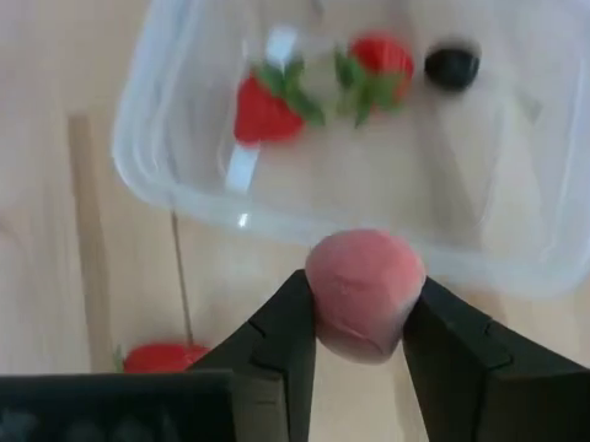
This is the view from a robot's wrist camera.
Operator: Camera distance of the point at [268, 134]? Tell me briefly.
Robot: Roughly 17.3 cm from the viewpoint.
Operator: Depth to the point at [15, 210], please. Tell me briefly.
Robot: Close to 19.6 cm.
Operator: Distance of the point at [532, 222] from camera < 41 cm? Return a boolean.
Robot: true
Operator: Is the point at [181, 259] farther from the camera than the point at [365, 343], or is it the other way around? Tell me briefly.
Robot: The more distant is the point at [181, 259].
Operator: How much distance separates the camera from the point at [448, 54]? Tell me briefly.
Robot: About 17.3 cm from the camera.
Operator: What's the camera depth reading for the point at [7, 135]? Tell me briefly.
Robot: The point at [7, 135] sits about 20.1 cm away.
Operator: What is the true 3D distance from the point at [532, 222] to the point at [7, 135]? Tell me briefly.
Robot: I'd say 25.4 cm.
